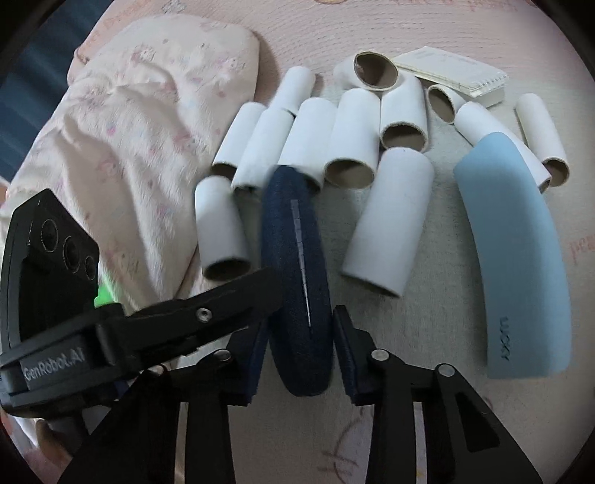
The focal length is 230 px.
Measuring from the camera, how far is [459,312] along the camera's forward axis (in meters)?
0.117

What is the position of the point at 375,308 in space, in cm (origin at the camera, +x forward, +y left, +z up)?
(14.7, -5.3, -4.1)

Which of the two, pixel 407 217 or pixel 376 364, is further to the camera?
pixel 407 217

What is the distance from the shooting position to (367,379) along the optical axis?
0.070m

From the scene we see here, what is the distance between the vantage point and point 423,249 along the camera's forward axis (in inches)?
5.67

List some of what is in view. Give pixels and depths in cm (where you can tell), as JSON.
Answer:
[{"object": "white cardboard tubes", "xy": [353, 141]}, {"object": "blanket", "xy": [428, 335], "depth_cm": 12.3}]

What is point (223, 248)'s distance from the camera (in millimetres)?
163

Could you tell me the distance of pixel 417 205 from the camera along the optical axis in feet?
0.452

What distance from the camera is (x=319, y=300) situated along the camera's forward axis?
113mm

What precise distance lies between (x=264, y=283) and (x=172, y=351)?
45 millimetres

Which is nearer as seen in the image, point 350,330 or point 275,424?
point 350,330

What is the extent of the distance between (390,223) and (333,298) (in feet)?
0.222

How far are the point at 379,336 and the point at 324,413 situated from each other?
2.76 inches

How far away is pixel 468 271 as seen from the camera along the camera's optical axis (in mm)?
123

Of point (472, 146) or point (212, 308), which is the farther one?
point (472, 146)

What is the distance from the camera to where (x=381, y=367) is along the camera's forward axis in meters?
0.071

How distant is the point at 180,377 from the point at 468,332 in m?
0.160

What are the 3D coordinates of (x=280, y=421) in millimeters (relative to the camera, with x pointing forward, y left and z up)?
(143, 13, -137)
